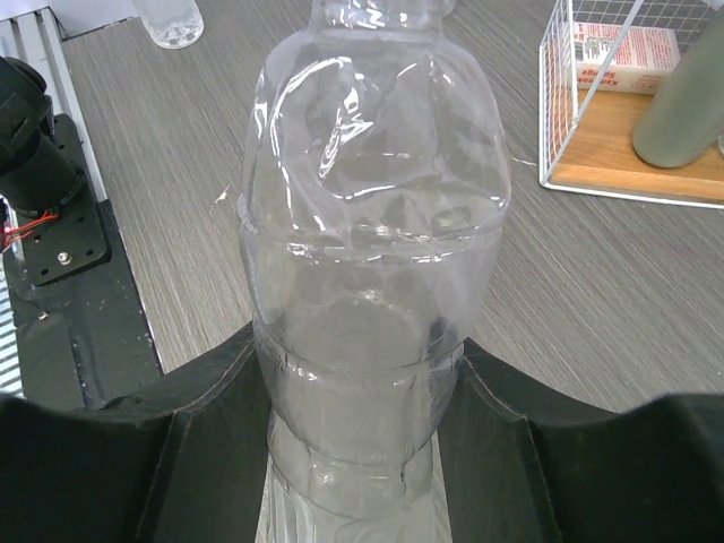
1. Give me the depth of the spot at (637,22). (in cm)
48.6 cm.
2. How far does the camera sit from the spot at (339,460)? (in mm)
93 mm.
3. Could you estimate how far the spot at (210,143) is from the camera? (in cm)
45.3 cm.
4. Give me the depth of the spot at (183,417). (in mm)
68 mm.
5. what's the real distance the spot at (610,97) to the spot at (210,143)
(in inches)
16.0 in.
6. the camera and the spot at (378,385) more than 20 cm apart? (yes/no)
No.
